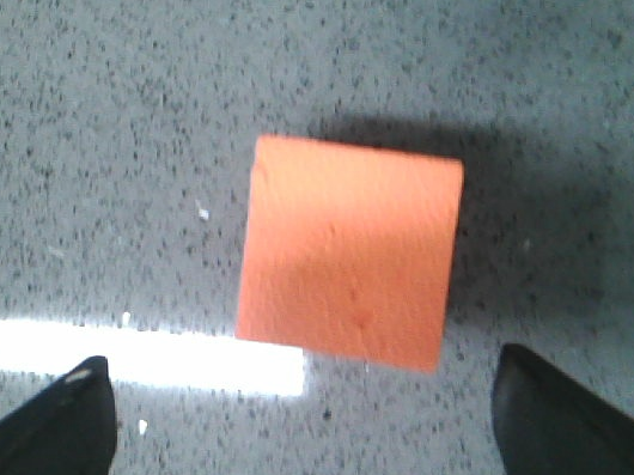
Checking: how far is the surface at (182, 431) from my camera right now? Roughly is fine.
roughly 0.24 m

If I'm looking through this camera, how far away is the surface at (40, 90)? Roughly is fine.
roughly 0.24 m

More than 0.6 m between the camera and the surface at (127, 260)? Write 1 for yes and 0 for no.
0

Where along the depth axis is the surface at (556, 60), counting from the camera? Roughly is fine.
roughly 0.23 m

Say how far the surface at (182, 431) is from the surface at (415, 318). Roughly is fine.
roughly 0.12 m

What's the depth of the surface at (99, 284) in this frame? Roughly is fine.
roughly 0.24 m

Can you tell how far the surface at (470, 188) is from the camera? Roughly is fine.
roughly 0.23 m

